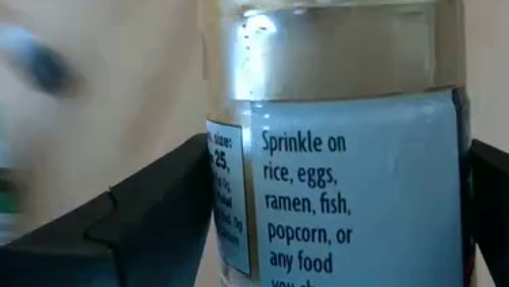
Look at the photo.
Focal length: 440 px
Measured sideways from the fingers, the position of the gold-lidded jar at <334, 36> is 0.004 m to the left.
